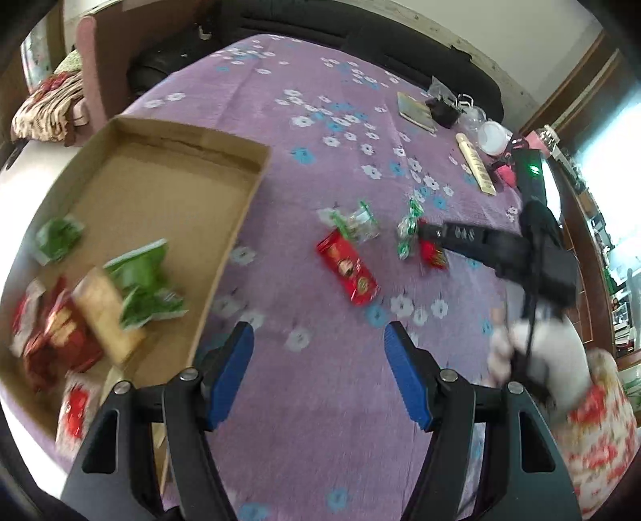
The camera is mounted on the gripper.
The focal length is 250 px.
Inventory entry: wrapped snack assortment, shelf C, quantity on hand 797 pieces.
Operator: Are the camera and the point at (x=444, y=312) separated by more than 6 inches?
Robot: yes
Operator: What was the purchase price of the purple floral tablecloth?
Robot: The photo cannot show its price.
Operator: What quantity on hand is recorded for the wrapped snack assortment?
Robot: 797 pieces.
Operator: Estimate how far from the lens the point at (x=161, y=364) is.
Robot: 5.6 inches
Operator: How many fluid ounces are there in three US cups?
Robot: Three US cups contain 24 US fluid ounces.
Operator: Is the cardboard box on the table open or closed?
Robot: Open.
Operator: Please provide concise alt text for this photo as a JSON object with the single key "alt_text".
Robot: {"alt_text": "A robotic gripper over a table with a purple floral tablecloth, with wrapped snacks on the cloth and in an open box."}
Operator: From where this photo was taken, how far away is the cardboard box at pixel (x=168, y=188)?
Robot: 7.7 inches
